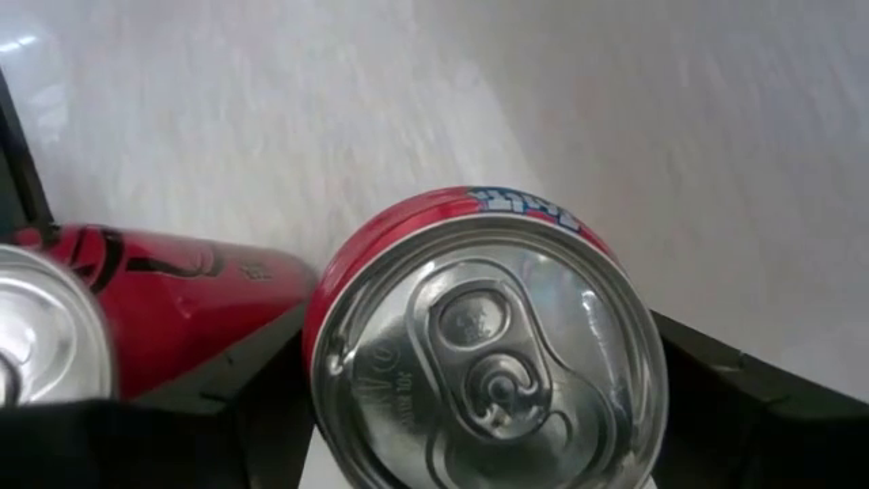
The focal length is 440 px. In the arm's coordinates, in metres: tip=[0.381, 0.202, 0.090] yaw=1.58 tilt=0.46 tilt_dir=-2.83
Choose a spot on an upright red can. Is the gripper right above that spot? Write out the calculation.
Upright red can: pixel (490, 360)
Spot straight below the gripper: (476, 316)
Error right in the image ~ 0.004 m
Error up in the image ~ -0.003 m
Image right, in the arm's axes = (cos(yaw), sin(yaw)) = (cos(1.58), sin(1.58)) = (-0.009, 1.000)
Image up, in the arm's axes = (-sin(yaw), cos(yaw)) = (-1.000, -0.009)
Move = error right * image right + error up * image up = 0.004 * (-0.009, 1.000) + (-0.003) * (-1.000, -0.009) = (0.003, 0.004) m
New position = tip + move = (0.381, 0.202) + (0.003, 0.004) = (0.384, 0.206) m
Distance to move = sqrt(0.003**2 + 0.004**2) = 0.005 m
Lined up (within 0.02 m)? 0.005 < 0.02, so yes
